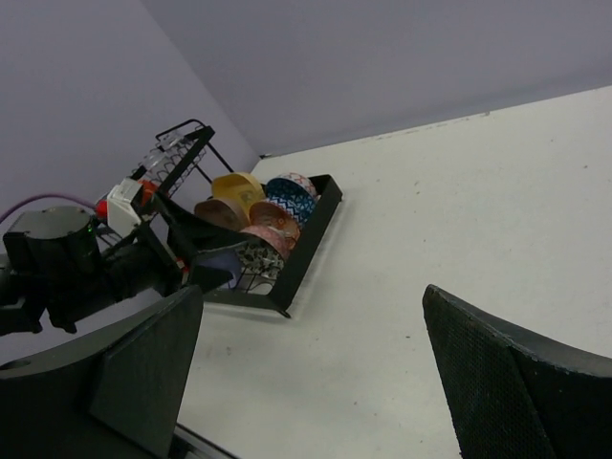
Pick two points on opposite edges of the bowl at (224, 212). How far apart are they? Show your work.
Physical size ~ 11.1 cm
Edges: (197, 204), (248, 219)
Size in the image = sqrt((248 - 197)**2 + (219 - 204)**2) = 53 px
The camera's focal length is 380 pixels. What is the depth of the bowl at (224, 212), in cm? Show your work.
Depth = focal length * physical size / size in the image = 380 * 11.1 / 53 = 79.6 cm
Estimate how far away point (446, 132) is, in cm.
74.7
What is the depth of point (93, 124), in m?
0.820
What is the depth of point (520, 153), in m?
0.605
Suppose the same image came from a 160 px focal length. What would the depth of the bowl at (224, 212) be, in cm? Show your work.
Depth = focal length * physical size / size in the image = 160 * 11.1 / 53 = 33.5 cm
